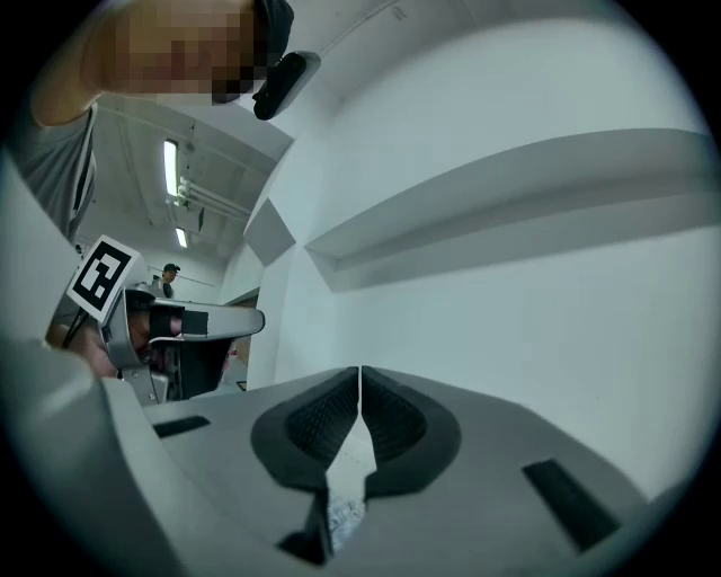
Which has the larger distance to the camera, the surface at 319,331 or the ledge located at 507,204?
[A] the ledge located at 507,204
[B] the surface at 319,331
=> [B]
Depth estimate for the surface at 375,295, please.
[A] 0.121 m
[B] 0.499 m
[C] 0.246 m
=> [B]
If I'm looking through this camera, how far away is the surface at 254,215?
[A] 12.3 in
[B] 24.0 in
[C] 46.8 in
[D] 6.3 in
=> [B]
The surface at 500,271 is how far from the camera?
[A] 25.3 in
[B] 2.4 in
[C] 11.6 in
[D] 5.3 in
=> [C]
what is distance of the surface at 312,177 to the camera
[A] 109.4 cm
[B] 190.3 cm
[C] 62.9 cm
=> [C]
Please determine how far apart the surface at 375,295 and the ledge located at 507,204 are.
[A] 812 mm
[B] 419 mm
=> [B]
